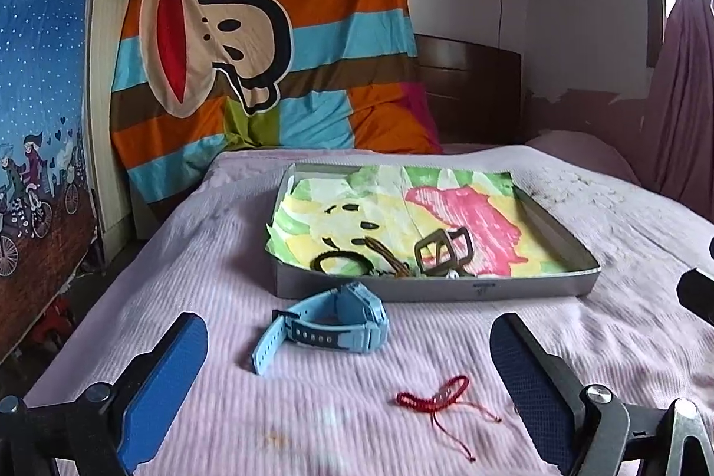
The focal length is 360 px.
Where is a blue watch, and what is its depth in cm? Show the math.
Pixel: (361, 322)
Edge pixels: (261, 337), (385, 312)
Apparent span = √((385 − 261)² + (337 − 312)²) = 126 px
True span ≈ 8.5 cm
Depth = focal length × true span / apparent span = 360 × 8.5 / 126 = 24.3 cm
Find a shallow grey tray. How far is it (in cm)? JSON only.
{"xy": [295, 282], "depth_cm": 28.4}
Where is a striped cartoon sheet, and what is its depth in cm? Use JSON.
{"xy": [272, 34], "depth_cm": 136.2}
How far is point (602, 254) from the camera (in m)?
0.368
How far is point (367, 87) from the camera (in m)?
1.410
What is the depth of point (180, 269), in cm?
29.1
